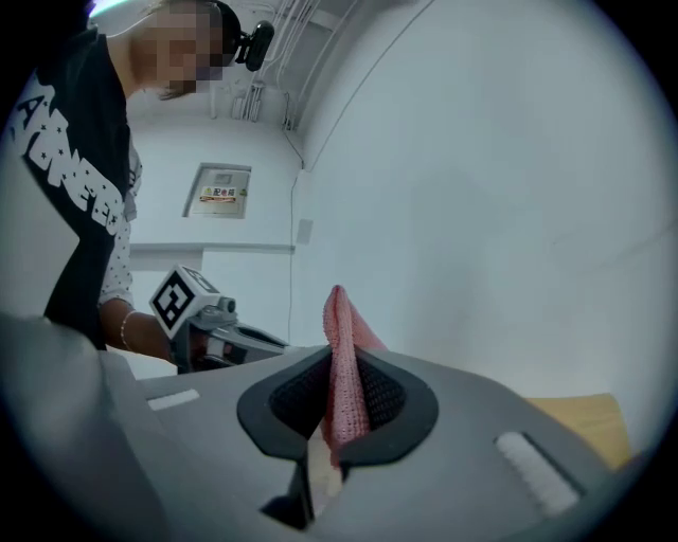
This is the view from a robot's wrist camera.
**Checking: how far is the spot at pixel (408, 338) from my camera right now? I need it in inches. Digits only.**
17.3

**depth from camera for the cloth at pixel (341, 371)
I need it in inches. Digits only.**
3.3

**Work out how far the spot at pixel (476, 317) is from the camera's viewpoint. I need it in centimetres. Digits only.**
28.1

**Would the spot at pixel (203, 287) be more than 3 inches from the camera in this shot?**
yes

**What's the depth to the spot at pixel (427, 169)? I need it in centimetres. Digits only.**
38.3

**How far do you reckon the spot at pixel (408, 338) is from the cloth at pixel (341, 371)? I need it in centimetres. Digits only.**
43.5

